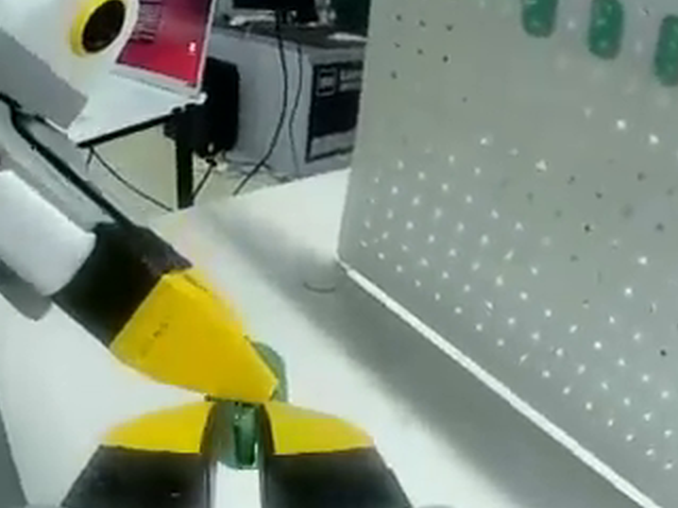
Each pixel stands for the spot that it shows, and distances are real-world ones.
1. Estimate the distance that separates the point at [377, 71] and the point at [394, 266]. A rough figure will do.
19 cm
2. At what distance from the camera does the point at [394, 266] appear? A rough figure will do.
46 cm
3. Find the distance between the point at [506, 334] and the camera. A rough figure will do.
38 cm
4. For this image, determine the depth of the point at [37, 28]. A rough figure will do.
10 cm
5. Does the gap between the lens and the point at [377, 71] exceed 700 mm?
No
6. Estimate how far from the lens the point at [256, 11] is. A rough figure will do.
262 cm
